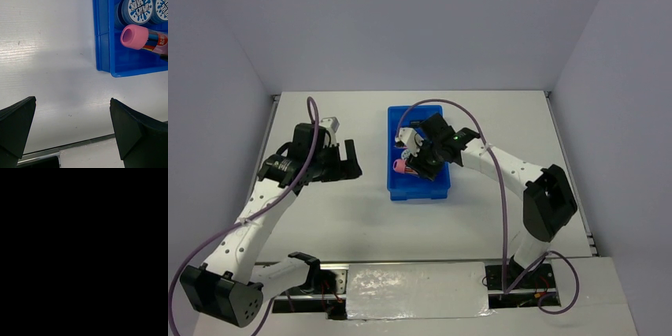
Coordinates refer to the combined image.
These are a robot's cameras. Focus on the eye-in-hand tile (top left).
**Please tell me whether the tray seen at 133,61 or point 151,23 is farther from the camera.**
The tray seen at 133,61.

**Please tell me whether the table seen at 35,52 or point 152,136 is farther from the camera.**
The table seen at 35,52.

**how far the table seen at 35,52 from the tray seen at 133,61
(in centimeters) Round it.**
26 cm.

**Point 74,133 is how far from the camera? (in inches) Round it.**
15 in.

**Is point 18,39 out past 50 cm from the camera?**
No.

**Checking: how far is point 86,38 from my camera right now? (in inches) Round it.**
13 in.

